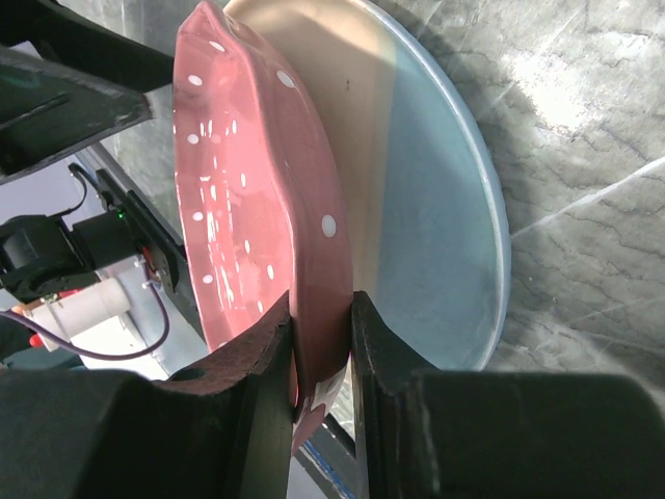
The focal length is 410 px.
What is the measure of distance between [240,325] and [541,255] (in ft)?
0.576

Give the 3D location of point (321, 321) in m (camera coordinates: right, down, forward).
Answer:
(-0.005, 0.021, 0.118)

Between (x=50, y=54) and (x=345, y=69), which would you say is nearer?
(x=345, y=69)

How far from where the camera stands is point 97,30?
0.248 m

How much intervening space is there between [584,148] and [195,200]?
8.35 inches

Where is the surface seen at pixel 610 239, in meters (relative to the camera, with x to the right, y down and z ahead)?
(0.079, -0.002, 0.118)

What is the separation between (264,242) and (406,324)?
8.3cm

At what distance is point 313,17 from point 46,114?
14.2 centimetres

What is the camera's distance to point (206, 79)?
0.670ft

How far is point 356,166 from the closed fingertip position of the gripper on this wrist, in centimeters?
6.0

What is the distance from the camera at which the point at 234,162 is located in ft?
0.716

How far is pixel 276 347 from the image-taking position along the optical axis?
91 mm

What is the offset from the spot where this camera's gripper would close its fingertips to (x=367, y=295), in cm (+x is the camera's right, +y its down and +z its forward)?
(1.4, -0.3, -2.0)

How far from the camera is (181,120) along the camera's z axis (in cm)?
22.7

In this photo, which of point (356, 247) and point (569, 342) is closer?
point (569, 342)

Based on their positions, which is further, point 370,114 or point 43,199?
point 43,199

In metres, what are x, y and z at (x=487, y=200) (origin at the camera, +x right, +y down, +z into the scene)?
(0.049, -0.016, 0.135)

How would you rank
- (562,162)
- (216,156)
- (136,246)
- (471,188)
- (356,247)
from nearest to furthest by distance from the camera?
(562,162)
(471,188)
(356,247)
(216,156)
(136,246)

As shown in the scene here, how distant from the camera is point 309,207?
0.383ft

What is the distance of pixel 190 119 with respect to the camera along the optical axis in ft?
0.740

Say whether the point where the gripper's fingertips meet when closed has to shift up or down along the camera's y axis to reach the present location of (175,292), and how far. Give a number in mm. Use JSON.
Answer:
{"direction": "down", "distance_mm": 37}

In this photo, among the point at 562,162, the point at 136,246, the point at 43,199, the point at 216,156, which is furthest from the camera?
the point at 43,199

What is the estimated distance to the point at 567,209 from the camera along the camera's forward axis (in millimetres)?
123

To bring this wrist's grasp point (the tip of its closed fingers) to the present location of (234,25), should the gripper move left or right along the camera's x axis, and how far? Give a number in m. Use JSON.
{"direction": "left", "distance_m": 0.032}

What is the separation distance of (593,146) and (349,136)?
0.090 m

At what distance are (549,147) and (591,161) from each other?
0.012 m

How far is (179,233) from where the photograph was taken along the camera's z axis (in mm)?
426
